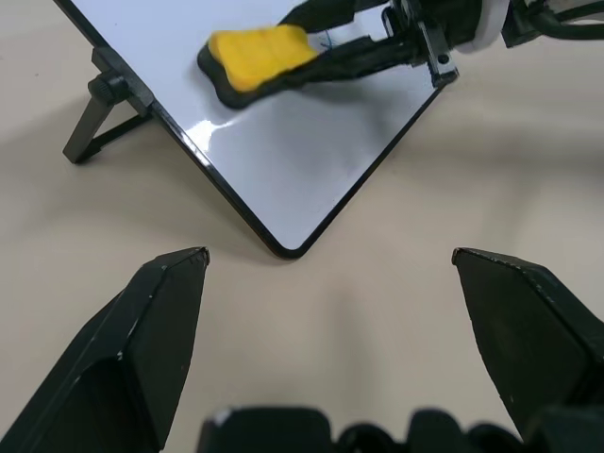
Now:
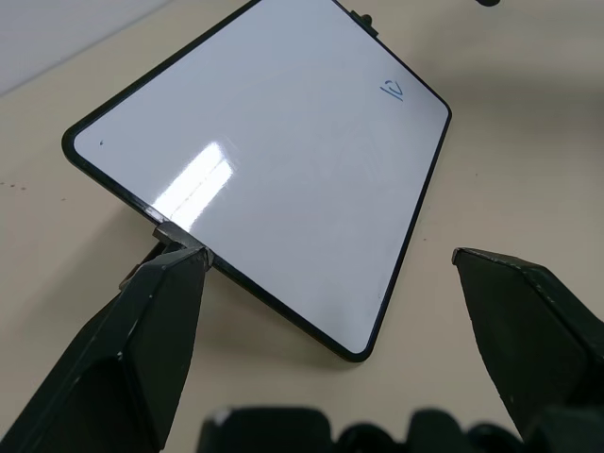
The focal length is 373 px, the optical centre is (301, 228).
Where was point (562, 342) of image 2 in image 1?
on the gripper
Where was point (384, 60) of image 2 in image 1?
hidden
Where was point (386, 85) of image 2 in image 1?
hidden
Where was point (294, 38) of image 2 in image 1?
out of view
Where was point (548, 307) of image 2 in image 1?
on the gripper
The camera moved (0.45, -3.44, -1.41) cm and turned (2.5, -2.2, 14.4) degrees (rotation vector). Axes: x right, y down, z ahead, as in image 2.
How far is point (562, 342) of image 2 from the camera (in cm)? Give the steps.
Same point in image 1: it moves with the camera, so can't triangulate
Depth by eye ≈ 6.2 cm
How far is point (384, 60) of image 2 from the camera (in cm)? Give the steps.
Same point in image 1: hidden, so can't triangulate
Depth by eye ≈ 34.1 cm
